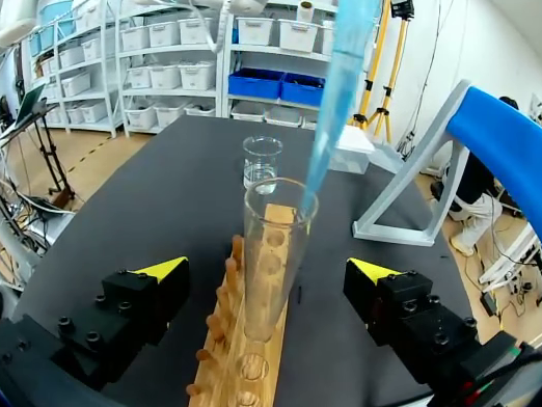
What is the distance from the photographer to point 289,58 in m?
1.812

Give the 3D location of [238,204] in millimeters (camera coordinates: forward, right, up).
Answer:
(357, -54, -1)

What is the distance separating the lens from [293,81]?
178.4 cm

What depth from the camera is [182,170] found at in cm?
40.9

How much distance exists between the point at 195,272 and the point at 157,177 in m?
0.227

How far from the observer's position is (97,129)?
6.468 feet

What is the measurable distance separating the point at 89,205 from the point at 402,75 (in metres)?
2.550

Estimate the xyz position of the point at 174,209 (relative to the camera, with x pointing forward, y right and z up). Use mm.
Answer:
(331, -155, -11)

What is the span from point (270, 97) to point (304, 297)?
1.616m

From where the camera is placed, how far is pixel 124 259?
0.247m

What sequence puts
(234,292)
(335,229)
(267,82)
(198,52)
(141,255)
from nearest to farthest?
(234,292), (141,255), (335,229), (267,82), (198,52)

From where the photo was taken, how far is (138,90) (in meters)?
1.671

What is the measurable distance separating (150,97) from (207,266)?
2510mm

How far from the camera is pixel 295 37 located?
1.215 meters

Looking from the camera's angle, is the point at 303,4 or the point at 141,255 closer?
the point at 141,255

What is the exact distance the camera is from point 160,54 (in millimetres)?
1806

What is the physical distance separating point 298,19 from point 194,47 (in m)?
0.862

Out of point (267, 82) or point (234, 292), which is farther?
point (267, 82)

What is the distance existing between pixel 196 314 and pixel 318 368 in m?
0.146

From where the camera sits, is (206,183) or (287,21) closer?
(206,183)

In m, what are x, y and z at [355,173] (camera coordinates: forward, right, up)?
(0.464, 0.190, 0.064)

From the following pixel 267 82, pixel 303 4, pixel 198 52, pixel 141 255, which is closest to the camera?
pixel 141 255

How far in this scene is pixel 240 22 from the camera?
4.004 feet
